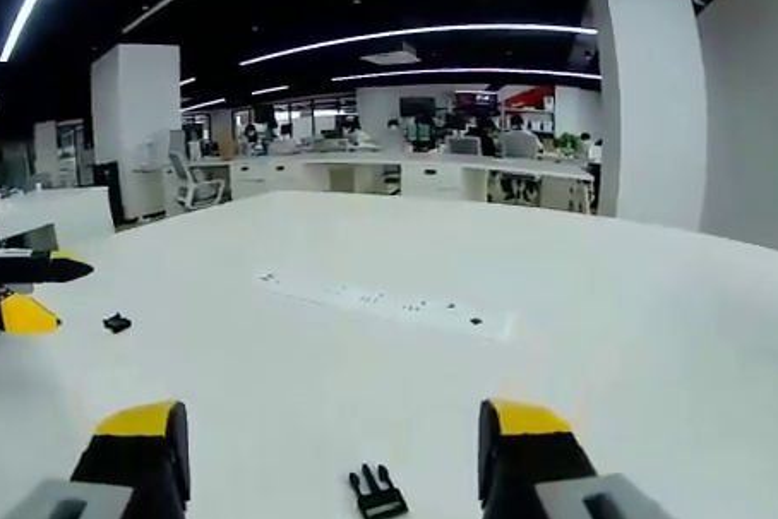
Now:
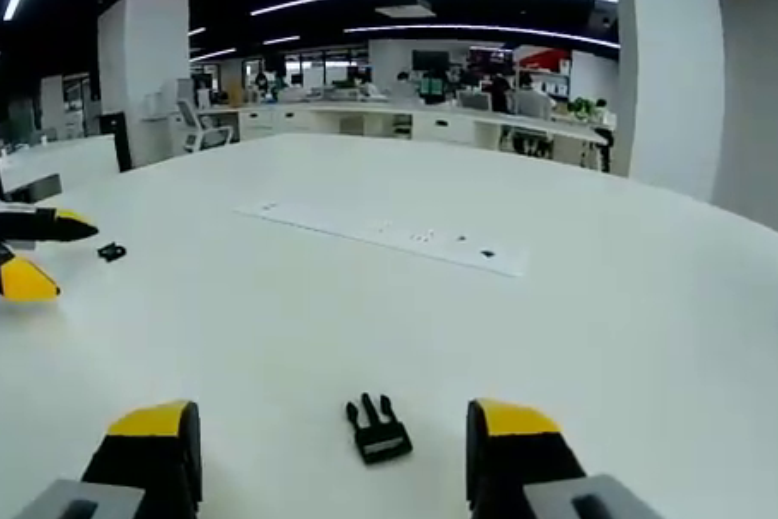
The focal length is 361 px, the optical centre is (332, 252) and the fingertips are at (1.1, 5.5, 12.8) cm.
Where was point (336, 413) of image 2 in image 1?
[339, 482]
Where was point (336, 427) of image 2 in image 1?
[339, 494]
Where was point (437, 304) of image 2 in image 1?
[429, 375]
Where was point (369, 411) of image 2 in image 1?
[369, 480]
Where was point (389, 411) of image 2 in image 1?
[387, 479]
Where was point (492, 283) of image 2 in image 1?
[481, 348]
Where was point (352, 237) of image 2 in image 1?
[347, 309]
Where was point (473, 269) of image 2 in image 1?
[463, 337]
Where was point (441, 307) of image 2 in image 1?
[432, 378]
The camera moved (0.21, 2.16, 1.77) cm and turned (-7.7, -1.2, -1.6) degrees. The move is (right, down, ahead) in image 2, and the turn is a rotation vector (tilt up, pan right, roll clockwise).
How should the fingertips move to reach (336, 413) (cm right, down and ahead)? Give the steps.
Same point in image 1: (339, 482)
Lens distortion: too large to triangulate
Estimated depth ≈ 14.6 cm
Right of the camera ≈ 0.2 cm
Down from the camera ≈ 7.0 cm
From the fingertips = (right, down, depth) - fingertips = (0.2, 7.0, 14.6) - (1.1, 5.5, 12.8) = (-0.9, 1.5, 1.8) cm
Between the fingers? no
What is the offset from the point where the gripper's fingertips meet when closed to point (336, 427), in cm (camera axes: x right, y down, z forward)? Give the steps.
Same point in image 1: (339, 494)
Lens distortion: too large to triangulate
Estimated depth ≈ 13.8 cm
Right of the camera ≈ 0.2 cm
Down from the camera ≈ 7.3 cm
From the fingertips = (right, down, depth) - fingertips = (0.2, 7.3, 13.8) - (1.1, 5.5, 12.8) = (-0.9, 1.8, 1.0) cm
Between the fingers? maybe
